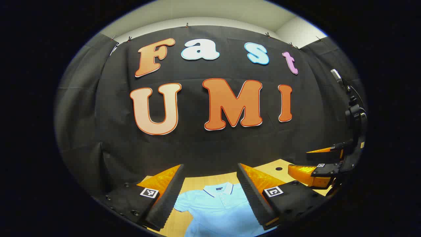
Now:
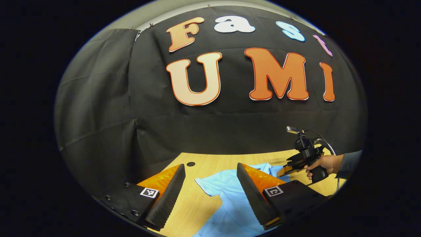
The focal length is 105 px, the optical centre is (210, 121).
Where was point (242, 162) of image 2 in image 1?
[203, 184]
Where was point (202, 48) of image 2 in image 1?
[165, 77]
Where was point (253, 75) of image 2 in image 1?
[208, 107]
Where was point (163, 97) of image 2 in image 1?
[127, 123]
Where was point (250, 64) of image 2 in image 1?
[207, 95]
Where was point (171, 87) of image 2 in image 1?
[133, 115]
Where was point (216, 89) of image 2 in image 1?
[174, 121]
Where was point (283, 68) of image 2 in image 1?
[238, 98]
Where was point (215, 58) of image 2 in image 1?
[175, 90]
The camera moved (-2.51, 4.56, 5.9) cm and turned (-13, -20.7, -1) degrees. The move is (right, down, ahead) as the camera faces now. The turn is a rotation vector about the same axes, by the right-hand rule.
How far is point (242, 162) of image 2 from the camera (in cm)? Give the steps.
Match in image 1: (203, 184)
Lens distortion: too large to triangulate
Depth ≈ 56.3 cm
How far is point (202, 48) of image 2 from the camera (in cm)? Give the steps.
Match in image 1: (165, 77)
Lens distortion: too large to triangulate
Depth ≈ 46.1 cm
